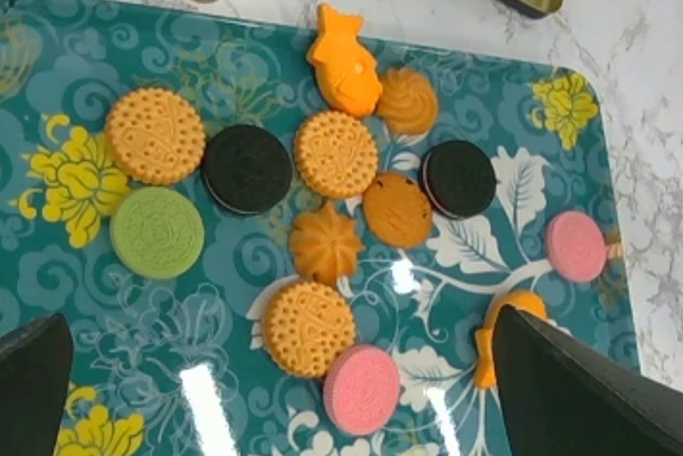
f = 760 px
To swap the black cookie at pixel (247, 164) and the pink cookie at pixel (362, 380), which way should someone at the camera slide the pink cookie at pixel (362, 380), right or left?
left
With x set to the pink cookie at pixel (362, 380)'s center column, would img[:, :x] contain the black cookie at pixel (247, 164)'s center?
yes
